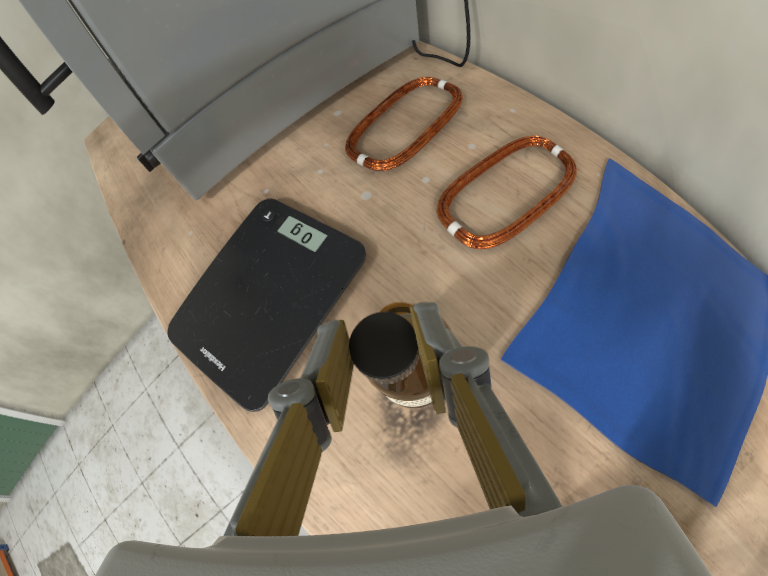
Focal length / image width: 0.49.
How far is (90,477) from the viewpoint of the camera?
3.948 feet

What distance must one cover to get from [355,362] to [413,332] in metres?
0.031

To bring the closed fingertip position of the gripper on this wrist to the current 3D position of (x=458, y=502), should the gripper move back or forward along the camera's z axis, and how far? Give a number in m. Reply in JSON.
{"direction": "forward", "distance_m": 0.145}

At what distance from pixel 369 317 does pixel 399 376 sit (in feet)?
0.106

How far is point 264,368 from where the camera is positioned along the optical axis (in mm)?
373

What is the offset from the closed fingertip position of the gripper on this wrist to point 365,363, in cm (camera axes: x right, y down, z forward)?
(-0.8, 0.7, 0.7)

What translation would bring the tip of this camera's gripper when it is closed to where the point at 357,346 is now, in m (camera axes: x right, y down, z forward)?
(-0.012, 0.000, 0.011)

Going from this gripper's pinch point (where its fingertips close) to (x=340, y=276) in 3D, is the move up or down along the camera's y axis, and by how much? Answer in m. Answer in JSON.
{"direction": "up", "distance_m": 0.041}

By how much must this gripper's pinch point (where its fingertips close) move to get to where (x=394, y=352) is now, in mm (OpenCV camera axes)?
(6, 2, 7)

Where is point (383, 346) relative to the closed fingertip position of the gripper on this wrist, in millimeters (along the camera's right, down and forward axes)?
(1, -1, 9)

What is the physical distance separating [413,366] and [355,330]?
33 mm

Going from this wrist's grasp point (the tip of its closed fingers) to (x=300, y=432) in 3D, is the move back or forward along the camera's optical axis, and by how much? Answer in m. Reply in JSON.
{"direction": "back", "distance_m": 0.059}

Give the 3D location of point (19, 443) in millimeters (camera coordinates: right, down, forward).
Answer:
(-1794, 765, 1126)

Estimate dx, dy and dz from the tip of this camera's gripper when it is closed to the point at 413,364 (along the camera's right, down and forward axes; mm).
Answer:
(15, 8, 8)

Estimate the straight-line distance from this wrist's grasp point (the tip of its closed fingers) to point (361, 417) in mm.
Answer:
215

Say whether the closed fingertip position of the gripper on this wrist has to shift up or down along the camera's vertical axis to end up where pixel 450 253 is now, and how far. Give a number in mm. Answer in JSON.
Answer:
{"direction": "up", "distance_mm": 67}

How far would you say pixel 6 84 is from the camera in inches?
19.73

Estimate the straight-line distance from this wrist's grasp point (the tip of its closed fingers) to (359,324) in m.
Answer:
0.021

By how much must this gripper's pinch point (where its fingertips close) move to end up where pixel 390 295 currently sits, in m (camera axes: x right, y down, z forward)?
(0.008, -0.020, 0.235)

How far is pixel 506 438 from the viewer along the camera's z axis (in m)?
0.083
